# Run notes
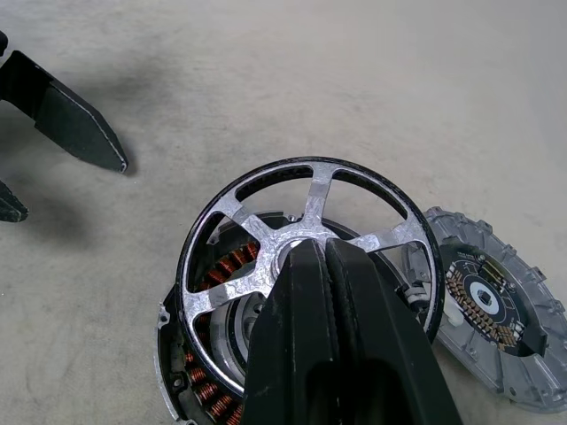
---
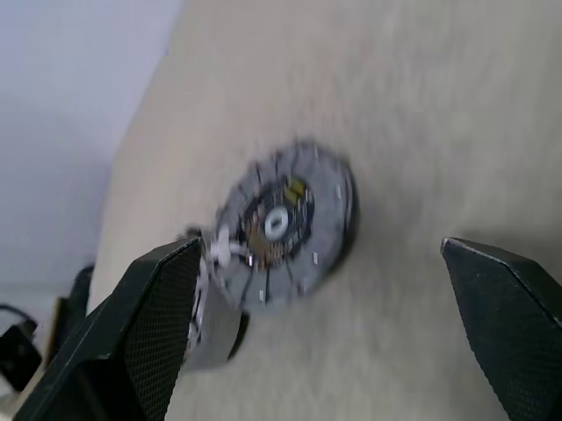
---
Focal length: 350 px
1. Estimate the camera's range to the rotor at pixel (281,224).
154 millimeters
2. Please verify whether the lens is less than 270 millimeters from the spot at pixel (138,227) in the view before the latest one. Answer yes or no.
Yes
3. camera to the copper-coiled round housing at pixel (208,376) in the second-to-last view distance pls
96 millimeters
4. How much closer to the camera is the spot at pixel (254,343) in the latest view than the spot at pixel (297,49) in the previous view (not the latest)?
79 millimeters
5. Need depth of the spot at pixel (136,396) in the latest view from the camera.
61 millimeters
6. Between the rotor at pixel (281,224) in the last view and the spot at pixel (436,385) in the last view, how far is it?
83 millimeters
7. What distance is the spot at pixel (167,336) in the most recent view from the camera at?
74 millimeters
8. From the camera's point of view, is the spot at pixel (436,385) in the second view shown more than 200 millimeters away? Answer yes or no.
No
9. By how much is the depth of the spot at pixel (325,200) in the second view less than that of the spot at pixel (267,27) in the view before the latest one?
125 millimeters
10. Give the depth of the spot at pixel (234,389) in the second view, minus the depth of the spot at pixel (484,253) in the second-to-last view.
29 millimeters
